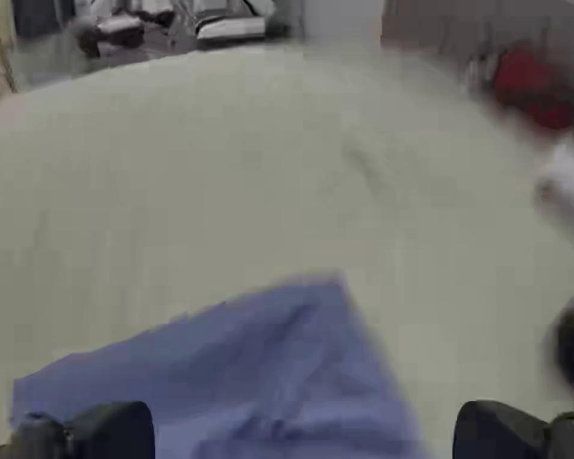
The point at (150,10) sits 3722 mm from the camera.
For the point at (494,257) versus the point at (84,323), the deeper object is the point at (494,257).
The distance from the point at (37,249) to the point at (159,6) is 4813 mm.
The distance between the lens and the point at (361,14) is 2487 mm.
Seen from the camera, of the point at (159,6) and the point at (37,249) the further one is the point at (159,6).
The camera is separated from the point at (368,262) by 308 mm.
